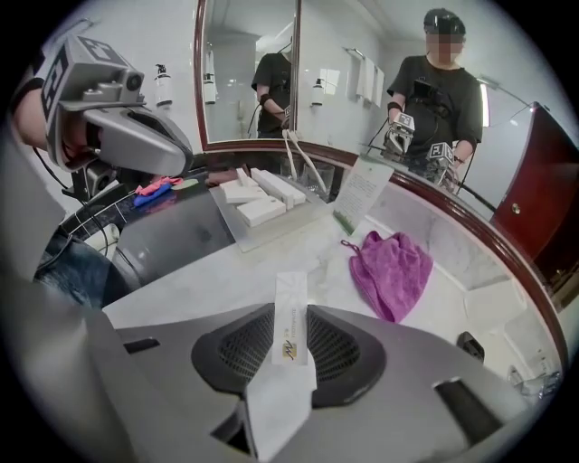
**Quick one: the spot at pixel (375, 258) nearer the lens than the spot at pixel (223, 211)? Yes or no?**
yes

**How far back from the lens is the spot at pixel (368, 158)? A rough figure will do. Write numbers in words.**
two hundred twenty-eight millimetres

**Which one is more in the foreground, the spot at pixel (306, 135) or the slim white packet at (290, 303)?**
the slim white packet at (290, 303)

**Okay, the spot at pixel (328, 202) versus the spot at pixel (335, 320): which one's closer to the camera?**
the spot at pixel (335, 320)

